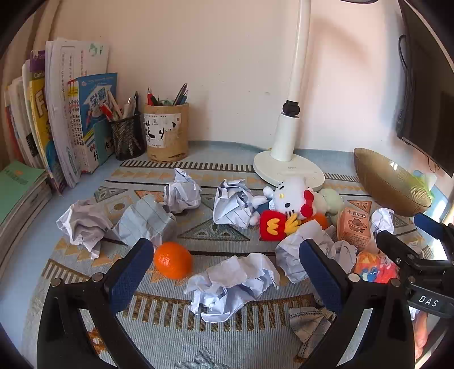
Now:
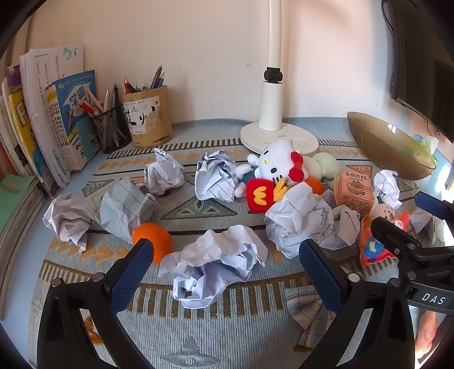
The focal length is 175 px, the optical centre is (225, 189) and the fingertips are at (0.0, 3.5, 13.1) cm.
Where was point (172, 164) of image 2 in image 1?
[192, 186]
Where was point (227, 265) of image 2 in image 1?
[245, 286]
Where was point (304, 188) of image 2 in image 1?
[317, 225]
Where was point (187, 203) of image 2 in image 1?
[203, 225]
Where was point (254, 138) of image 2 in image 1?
[266, 167]
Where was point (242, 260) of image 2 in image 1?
[259, 283]
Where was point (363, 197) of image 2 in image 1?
[362, 234]
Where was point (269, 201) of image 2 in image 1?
[281, 231]
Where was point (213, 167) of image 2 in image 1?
[232, 195]
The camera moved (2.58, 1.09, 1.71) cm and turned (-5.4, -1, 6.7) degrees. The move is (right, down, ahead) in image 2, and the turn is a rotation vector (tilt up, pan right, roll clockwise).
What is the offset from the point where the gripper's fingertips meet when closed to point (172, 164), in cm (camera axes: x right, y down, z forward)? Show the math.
Match in image 1: (192, 186)
Lens distortion: too large to triangulate
Estimated depth ≈ 20.8 cm
Right of the camera ≈ -6.6 cm
Down from the camera ≈ -3.1 cm
From the fingertips = (right, down, depth) − fingertips = (-6.6, -3.1, 20.8) − (0.0, 3.5, 13.1) = (-6.6, -6.6, 7.7) cm
Would closing now pinch that exact spot? no
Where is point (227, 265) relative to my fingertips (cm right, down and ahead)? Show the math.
Match in image 1: (245, 286)
Lens distortion: too large to triangulate
Estimated depth ≈ 11.9 cm
Right of the camera ≈ 0.2 cm
Down from the camera ≈ 5.5 cm
From the fingertips = (right, down, depth) − fingertips = (0.2, 5.5, 11.9) − (0.0, 3.5, 13.1) = (0.2, 2.0, -1.2) cm
Would closing now pinch that exact spot? maybe
